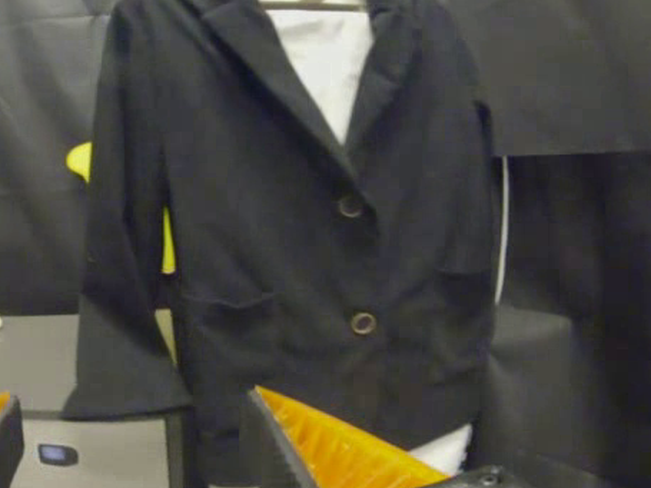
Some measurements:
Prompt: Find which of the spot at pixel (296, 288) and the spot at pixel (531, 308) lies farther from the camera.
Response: the spot at pixel (531, 308)

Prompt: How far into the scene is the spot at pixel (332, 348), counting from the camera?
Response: about 313 millimeters

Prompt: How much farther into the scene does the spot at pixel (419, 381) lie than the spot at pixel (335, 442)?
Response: about 220 millimeters

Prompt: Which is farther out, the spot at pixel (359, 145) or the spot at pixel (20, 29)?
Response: the spot at pixel (20, 29)

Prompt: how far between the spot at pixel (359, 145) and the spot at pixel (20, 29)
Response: about 545 millimeters

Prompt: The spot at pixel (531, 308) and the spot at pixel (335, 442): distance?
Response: about 853 millimeters

